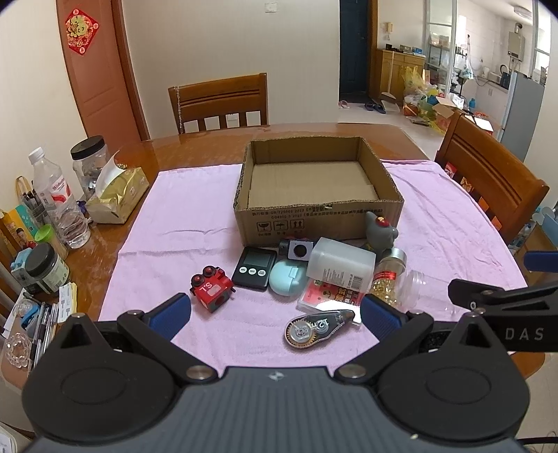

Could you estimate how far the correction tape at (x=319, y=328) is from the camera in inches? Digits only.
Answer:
11.5
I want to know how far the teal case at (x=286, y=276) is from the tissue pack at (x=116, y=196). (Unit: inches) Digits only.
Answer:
14.9
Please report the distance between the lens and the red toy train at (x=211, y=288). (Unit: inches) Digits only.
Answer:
12.8
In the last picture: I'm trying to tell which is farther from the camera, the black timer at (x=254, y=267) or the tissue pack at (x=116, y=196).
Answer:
tissue pack
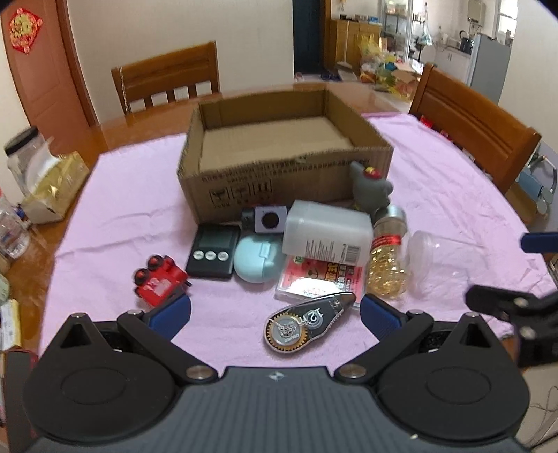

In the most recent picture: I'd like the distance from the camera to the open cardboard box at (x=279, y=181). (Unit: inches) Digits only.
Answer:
11.2
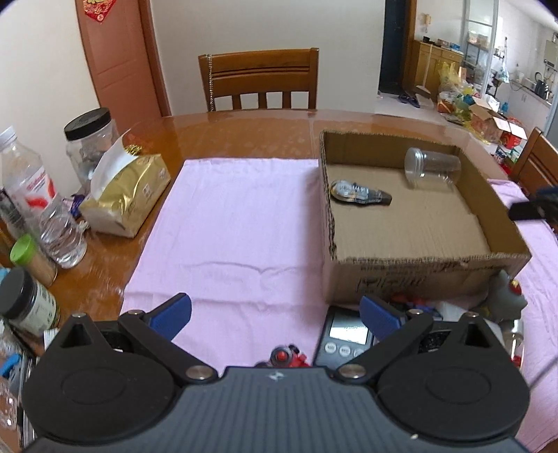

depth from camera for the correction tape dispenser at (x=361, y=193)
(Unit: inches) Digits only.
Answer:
13.2
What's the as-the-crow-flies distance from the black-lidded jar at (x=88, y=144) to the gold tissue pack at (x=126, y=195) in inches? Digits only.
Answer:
5.3
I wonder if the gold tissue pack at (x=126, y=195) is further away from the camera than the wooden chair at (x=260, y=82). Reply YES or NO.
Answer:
NO
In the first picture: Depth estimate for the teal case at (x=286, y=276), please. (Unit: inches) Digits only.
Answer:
13.4
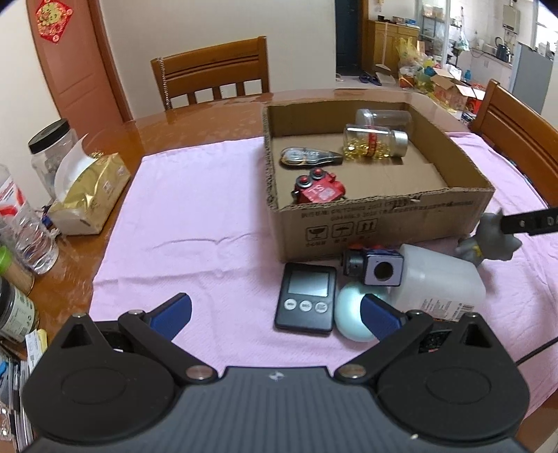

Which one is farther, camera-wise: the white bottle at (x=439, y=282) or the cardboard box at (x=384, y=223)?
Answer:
cardboard box
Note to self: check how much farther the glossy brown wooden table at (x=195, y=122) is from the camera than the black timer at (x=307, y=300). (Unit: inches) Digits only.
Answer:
11.3
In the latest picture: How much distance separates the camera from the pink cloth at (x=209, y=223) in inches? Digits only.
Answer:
12.2
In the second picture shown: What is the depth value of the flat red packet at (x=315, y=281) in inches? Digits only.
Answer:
9.8
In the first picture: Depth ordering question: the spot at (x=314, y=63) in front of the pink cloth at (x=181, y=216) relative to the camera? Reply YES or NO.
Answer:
NO
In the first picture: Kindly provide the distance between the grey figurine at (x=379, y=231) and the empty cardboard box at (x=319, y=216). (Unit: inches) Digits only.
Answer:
3.5
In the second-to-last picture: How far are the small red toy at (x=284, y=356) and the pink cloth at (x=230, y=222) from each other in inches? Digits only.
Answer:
7.7
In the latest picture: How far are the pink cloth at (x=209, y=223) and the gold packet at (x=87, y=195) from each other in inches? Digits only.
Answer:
7.6
